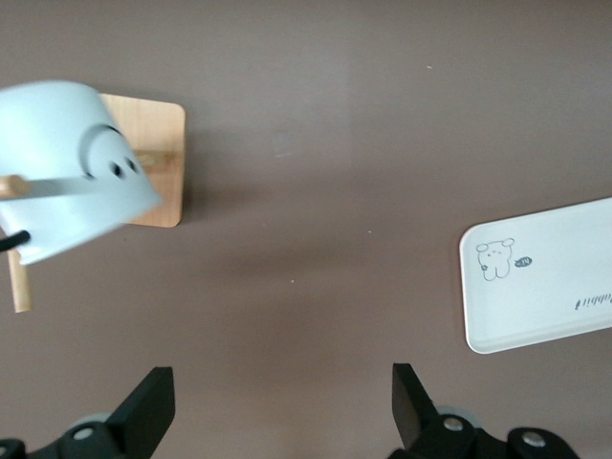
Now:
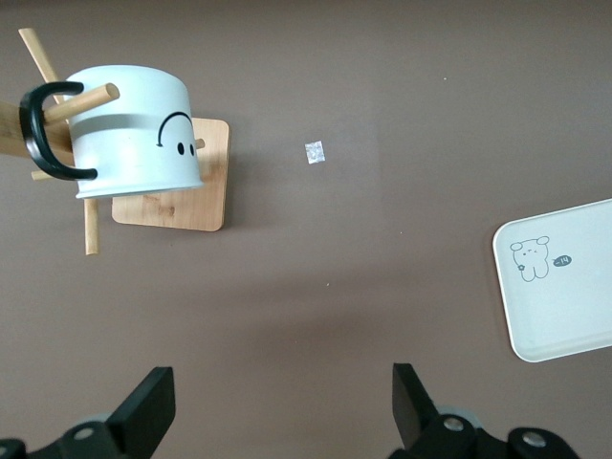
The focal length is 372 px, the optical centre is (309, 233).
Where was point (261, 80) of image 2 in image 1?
[222, 55]
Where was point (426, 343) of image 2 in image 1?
[386, 336]
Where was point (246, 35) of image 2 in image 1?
out of view
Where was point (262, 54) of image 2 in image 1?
[223, 23]
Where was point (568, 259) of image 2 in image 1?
[529, 261]
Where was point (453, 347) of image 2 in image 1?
[411, 339]
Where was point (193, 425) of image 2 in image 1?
hidden
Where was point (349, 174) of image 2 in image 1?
[318, 168]
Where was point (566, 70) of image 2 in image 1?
[558, 64]
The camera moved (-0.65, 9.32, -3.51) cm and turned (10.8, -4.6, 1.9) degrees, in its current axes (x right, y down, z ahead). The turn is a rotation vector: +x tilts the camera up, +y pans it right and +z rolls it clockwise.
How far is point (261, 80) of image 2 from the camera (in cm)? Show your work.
Same point in image 1: (222, 55)
Lens distortion: small
Corrected for the turn = (222, 55) rotated by (-10.8, 4.6, -1.9) degrees = (253, 139)
Disparity in y = 139 - 80 = 59 px
Pixels from centre = 139 - 233 = -94 px
Depth = (focal length · move down - pixels from centre · move ahead) / disparity = (372 · 9.32 - (-94) · (-3.51)) / 59 = (3467.04 - 329.94) / 59 = 3137.1 / 59 = 53.2 cm
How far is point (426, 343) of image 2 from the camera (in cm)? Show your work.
Same point in image 1: (386, 336)
Lens distortion: small
Corrected for the turn = (386, 336) rotated by (-10.8, 4.6, -1.9) degrees = (430, 416)
Disparity in y = 416 - 343 = 73 px
Pixels from centre = 416 - 233 = 183 px
Depth = (focal length · move down - pixels from centre · move ahead) / disparity = (372 · 9.32 - 183 · (-3.51)) / 73 = (3467.04 - (-642.33)) / 73 = 4109.37 / 73 = 56.3 cm
